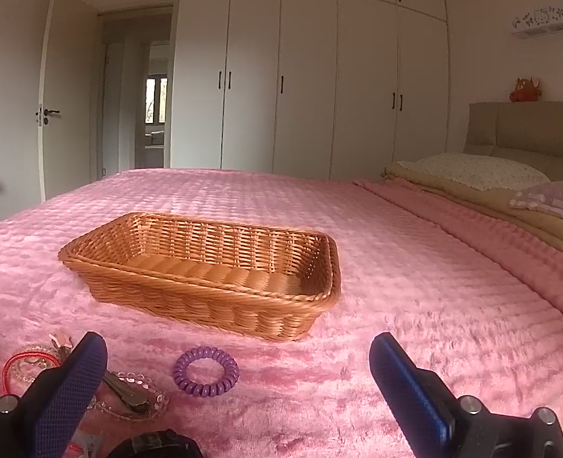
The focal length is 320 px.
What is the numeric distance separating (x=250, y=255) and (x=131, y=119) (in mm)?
3873

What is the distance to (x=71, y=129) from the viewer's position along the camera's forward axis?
2164 millimetres

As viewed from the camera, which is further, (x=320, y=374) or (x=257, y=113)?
(x=257, y=113)

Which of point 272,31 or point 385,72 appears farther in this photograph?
point 385,72

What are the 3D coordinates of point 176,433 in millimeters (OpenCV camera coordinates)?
(-53, 108, 136)

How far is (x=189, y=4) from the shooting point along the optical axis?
1.78m

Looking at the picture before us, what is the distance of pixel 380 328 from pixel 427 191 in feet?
3.54

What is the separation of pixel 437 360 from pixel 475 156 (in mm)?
1268

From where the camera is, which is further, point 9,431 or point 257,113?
point 257,113

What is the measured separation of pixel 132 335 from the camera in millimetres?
260

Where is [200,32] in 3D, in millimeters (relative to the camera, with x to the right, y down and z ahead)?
(-510, -1365, 1857)

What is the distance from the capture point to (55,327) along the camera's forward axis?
0.24m

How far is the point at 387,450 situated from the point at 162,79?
4699mm

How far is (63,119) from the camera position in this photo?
2.00m

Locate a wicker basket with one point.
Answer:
(206, 275)

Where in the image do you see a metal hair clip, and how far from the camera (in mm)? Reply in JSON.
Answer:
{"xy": [124, 391], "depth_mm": 184}

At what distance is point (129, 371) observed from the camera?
21.4 centimetres

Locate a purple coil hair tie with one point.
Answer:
(206, 371)

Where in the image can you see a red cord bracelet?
[27,359]

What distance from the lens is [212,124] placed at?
2058 mm

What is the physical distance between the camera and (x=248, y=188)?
3.502ft
